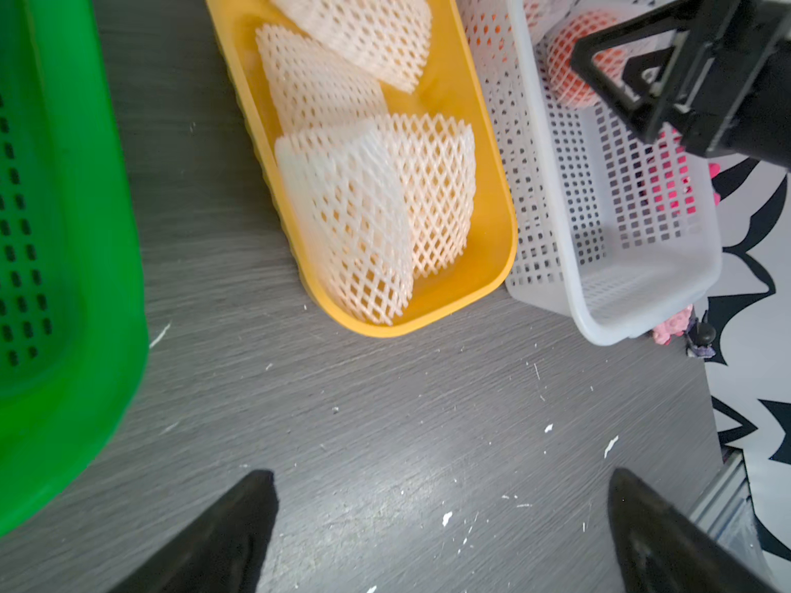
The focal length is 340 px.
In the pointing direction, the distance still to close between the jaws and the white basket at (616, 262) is 33 centimeters.
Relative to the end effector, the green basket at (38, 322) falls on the left.
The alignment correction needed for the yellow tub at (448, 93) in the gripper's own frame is 1 centimeter to the right and 10 centimeters up.
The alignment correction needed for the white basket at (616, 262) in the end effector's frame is 23 centimeters to the right and 7 centimeters down.
